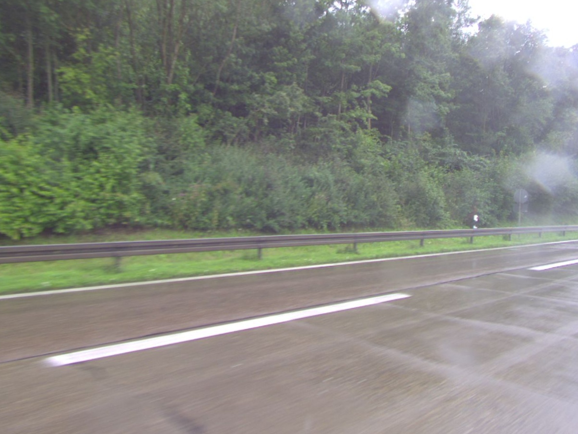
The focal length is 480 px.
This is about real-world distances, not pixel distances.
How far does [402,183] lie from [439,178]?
2.27 metres

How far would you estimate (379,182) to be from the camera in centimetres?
2529

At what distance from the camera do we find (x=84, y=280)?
899cm

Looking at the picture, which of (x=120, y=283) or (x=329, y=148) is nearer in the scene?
(x=120, y=283)

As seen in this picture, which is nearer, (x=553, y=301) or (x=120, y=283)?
(x=553, y=301)

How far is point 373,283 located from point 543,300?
2925mm

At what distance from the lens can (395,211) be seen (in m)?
24.1

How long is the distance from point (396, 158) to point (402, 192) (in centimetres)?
198

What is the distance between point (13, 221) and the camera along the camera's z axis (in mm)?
12542

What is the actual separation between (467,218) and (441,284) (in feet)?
74.1

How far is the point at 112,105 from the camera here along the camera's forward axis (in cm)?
1889

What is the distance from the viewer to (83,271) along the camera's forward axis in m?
9.46

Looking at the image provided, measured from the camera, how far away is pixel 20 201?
503 inches

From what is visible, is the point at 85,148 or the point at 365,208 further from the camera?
the point at 365,208

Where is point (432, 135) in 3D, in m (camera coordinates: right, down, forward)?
(12.15, -6.67, 41.41)

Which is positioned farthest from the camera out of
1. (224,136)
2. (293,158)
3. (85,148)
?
(293,158)

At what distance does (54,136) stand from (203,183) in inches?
209

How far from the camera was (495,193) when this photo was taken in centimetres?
3182

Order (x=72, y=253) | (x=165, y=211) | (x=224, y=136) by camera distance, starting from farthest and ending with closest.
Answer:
(x=224, y=136)
(x=165, y=211)
(x=72, y=253)

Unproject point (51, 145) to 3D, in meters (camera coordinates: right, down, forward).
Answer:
(-7.28, -2.11, 14.08)

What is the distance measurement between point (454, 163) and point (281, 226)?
67.0 ft

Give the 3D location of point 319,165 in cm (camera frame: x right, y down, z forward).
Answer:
(151, -249, 2430)

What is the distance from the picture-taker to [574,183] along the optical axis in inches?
1401
